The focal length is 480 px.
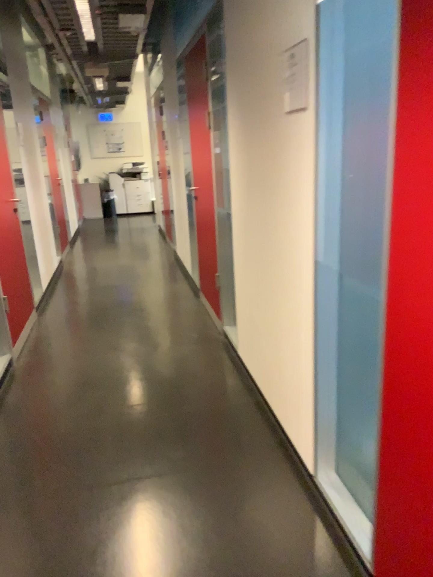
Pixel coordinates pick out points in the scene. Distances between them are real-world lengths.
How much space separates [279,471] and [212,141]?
7.18 ft

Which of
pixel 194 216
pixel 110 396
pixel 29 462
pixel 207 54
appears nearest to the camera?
pixel 29 462

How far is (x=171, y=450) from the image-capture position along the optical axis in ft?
7.45

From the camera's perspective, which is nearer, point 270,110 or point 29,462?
point 270,110

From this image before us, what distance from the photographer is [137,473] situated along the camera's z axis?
2.12 meters

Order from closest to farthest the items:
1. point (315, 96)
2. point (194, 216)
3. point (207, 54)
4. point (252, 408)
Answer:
point (315, 96) → point (252, 408) → point (207, 54) → point (194, 216)

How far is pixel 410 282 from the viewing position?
112cm

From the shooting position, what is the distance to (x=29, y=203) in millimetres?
4496

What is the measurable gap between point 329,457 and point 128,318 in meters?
2.54

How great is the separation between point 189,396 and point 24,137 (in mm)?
3107

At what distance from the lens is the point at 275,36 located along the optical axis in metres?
1.79

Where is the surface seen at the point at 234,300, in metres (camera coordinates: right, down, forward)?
(0.11, 0.11, 2.87)

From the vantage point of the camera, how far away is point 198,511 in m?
1.88

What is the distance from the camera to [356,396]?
5.47 ft

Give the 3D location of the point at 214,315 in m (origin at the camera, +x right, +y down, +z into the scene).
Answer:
(-0.01, 0.27, 3.88)

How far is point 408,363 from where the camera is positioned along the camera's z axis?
3.82 feet

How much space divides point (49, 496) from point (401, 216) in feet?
5.88

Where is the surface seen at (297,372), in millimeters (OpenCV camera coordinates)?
(335, 366, 1941)

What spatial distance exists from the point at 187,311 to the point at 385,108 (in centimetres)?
312

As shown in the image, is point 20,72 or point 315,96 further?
point 20,72

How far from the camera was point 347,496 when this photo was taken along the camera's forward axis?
178 cm

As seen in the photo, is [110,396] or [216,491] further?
[110,396]

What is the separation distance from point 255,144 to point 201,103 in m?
1.46
